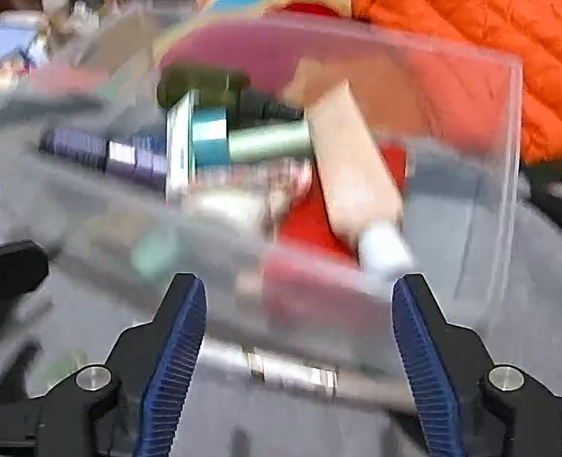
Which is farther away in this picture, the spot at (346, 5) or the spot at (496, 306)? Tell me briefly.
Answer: The spot at (346, 5) is the farther one.
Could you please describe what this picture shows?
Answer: A gripper with two dark fingers is in front of a clear plastic bin holding assorted small items, with a grey surface below and orange quilted fabric behind.
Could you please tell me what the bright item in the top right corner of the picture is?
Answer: It is a piece of orange quilted fabric.
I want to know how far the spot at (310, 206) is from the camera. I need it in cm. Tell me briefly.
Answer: It's 22.7 cm away.
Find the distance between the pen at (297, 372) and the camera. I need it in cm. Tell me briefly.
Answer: Roughly 18.7 cm from the viewpoint.
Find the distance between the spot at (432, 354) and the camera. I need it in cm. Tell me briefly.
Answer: About 8.8 cm from the camera.
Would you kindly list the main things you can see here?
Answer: Clear plastic bin, assorted small items, orange quilted fabric, grey surface, gripper fingers
